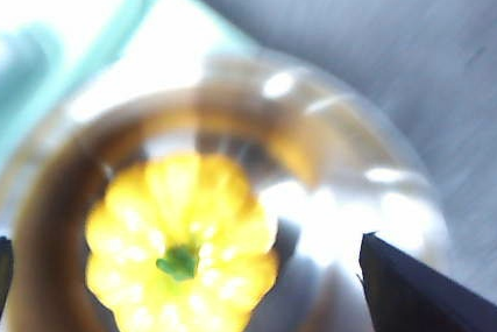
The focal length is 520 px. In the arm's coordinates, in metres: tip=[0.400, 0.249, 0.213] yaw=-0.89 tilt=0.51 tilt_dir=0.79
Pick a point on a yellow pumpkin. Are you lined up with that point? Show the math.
Yellow pumpkin: at (180, 266)
Where the gripper would land: (198, 230)
Gap right in the picture ≈ -0.006 m
Gap up in the picture ≈ -0.013 m
Picture right, in the arm's axes = (cos(yaw), sin(yaw)) = (cos(-0.89), sin(-0.89)) = (0.629, -0.777)
Picture up, in the arm's axes = (-sin(yaw), cos(yaw)) = (0.777, 0.629)
Move = gap right * picture right + gap up * picture up = -0.006 * (0.629, -0.777) + (-0.013) * (0.777, 0.629) = (-0.014, -0.004) m
New position = tip + move = (0.400, 0.249) + (-0.014, -0.004) = (0.386, 0.245) m
Distance to move = sqrt((-0.014)^2 + (-0.004)^2) = 0.015 m
Lined up (within 0.02 m)? 0.015 < 0.02, so yes
